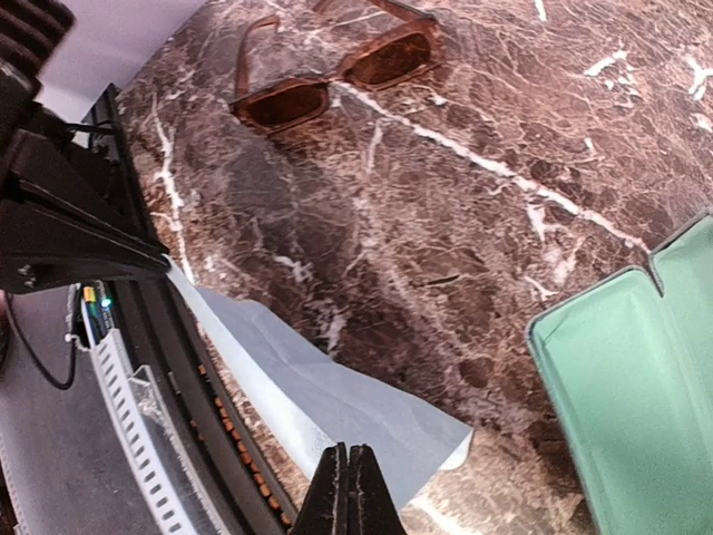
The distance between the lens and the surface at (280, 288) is 22.8 centimeters.
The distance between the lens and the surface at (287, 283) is 22.7 centimeters.
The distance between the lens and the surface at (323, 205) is 23.0 centimeters.
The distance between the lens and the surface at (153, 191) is 30.8 centimeters.
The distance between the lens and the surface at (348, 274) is 21.3 centimeters.
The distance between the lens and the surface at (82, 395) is 28.7 centimeters.
